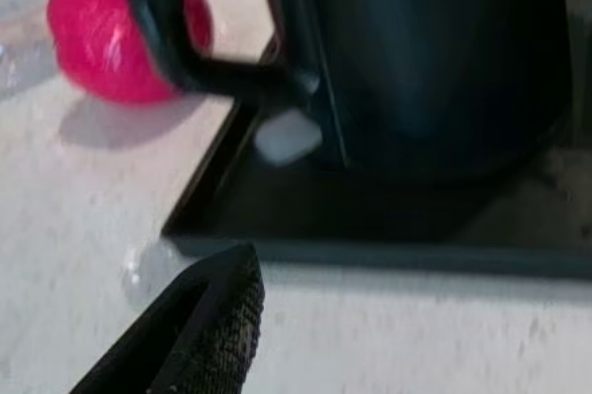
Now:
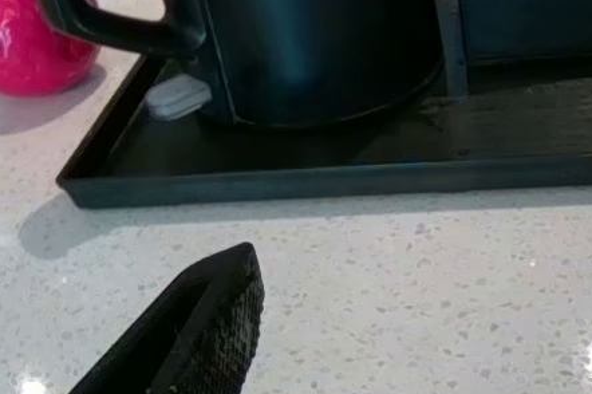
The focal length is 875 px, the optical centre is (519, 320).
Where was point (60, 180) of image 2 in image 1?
[165, 231]
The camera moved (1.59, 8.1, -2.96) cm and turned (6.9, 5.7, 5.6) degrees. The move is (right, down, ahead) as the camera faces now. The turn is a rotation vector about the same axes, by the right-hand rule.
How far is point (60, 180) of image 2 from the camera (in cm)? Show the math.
Match in image 1: (165, 231)
Lens distortion: small
Without the rotation = (165, 231) rotated by (-6.9, -5.7, -5.6) degrees = (58, 376)
Disparity in y = 376 - 180 = 196 px
Pixels from centre = 376 - 320 = 56 px
Depth = (focal length * move down - pixels from centre * move ahead) / disparity = (875 * 8.1 - 56 * (-2.96)) / 196 = (7087.5 - (-165.76)) / 196 = 7253.26 / 196 = 37.0 cm
